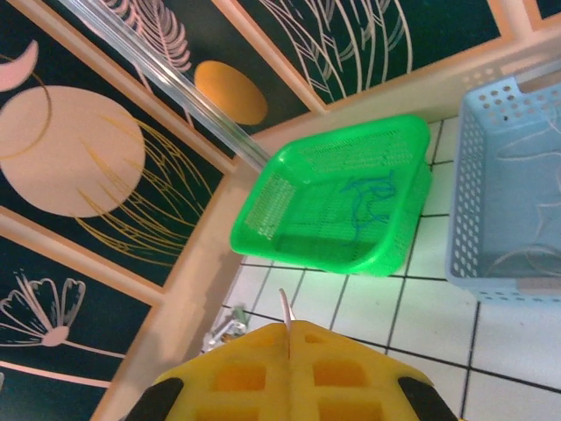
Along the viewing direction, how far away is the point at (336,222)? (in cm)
63.9
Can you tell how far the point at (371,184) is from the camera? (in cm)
63.0
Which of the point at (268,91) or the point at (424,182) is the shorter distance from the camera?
point at (424,182)
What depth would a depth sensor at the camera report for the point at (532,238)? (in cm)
39.4
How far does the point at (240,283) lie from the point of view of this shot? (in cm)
75.3
